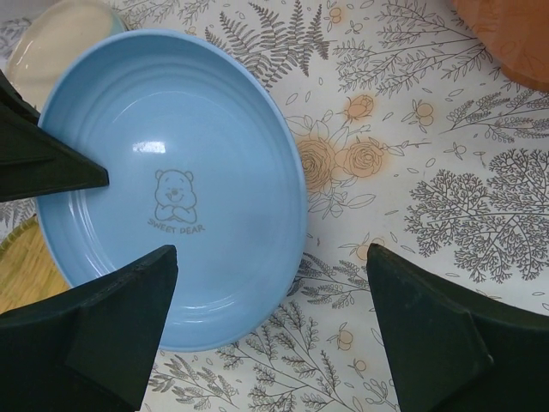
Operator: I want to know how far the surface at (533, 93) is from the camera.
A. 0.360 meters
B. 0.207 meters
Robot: B
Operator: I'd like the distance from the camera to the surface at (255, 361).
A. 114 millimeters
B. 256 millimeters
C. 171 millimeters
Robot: B
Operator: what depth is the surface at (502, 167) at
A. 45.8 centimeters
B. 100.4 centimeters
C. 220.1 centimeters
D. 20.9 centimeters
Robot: D
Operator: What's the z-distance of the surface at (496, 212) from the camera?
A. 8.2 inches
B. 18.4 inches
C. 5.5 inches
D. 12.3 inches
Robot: A
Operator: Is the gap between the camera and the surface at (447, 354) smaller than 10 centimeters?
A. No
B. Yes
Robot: B
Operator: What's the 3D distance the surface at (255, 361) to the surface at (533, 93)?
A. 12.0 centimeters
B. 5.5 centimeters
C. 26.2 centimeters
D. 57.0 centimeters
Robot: C
